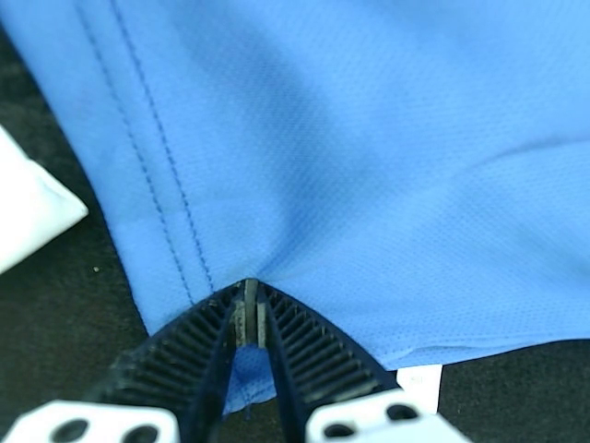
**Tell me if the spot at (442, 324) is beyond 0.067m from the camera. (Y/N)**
Y

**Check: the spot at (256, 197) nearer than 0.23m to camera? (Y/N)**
Y

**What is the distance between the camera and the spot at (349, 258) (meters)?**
0.128m

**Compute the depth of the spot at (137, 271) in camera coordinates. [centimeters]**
12.2cm

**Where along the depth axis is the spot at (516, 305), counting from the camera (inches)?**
5.5in

